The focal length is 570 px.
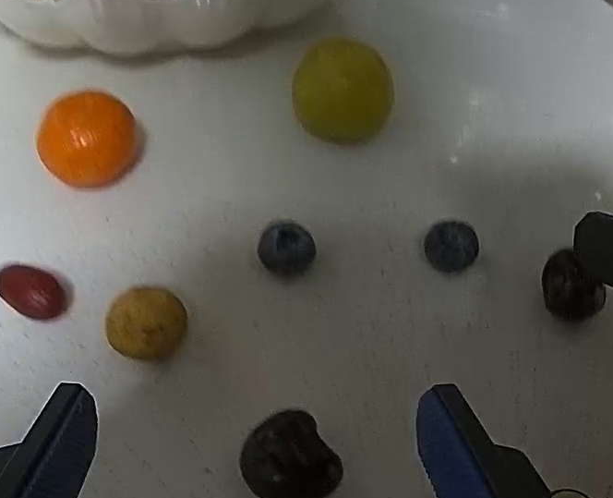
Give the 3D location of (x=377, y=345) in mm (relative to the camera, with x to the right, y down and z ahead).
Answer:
(26, 35, 203)

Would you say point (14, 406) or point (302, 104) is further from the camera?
point (302, 104)

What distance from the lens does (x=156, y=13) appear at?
246mm

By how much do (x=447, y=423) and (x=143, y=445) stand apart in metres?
0.114

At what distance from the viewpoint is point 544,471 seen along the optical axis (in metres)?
0.175

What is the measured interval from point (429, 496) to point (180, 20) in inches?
9.13

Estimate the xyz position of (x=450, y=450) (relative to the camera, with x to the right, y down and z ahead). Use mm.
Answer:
(25, 34, 92)

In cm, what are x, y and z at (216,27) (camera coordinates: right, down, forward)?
(-4.4, -11.2, 26.9)

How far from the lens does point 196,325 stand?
0.663 feet

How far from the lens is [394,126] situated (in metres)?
0.282

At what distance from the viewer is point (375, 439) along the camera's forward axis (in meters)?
0.180

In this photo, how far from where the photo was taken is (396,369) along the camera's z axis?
0.198 meters

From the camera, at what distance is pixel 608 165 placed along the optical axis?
0.281 m

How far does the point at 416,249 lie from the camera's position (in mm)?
232

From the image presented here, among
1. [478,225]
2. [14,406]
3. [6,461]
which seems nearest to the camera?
[6,461]

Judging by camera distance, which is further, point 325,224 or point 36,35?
point 36,35

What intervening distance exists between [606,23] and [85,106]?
1.344ft

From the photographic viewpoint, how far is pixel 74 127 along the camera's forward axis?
0.218m

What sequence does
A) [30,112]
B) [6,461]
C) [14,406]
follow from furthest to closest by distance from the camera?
[30,112] > [14,406] > [6,461]

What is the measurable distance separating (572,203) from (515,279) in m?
0.064

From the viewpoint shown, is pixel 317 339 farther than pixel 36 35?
No

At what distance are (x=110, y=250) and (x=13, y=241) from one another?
0.148ft

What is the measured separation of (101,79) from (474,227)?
21.1 cm
